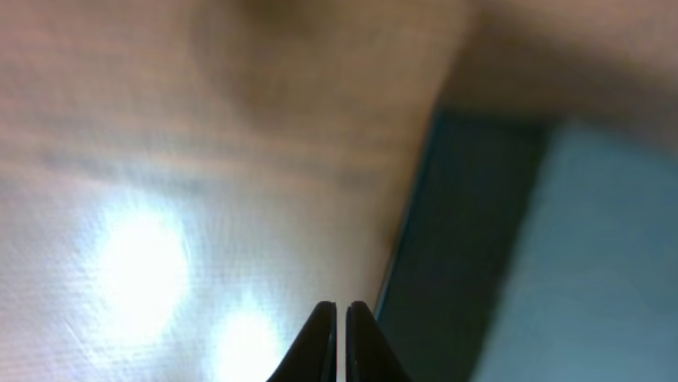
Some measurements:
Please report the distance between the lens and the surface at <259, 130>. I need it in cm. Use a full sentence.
The surface at <259, 130> is at a depth of 17.7 centimeters.
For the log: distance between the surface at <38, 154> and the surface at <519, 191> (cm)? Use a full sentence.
The distance separating the surface at <38, 154> and the surface at <519, 191> is roughly 19.5 centimeters.
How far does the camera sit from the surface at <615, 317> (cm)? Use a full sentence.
From the lens, the surface at <615, 317> is about 15.5 centimeters away.
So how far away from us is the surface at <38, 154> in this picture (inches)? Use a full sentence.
The range from the camera to the surface at <38, 154> is 6.1 inches.
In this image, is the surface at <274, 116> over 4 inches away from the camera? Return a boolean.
true
